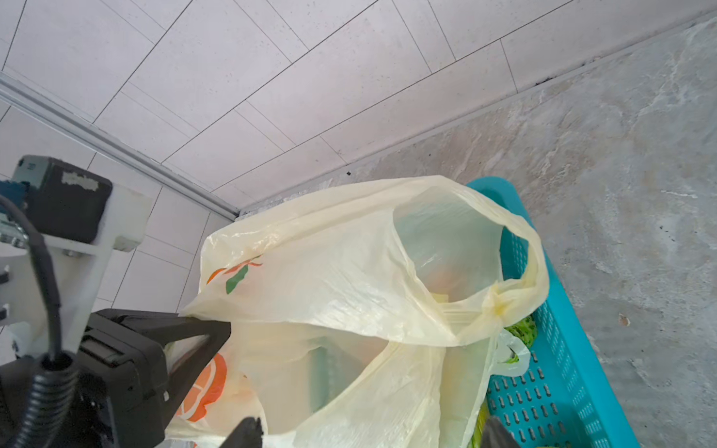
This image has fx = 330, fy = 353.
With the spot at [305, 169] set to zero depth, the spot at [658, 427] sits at -47.9 centimetres.
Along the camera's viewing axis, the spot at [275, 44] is 49.0 centimetres out.
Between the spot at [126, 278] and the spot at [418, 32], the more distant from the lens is the spot at [126, 278].
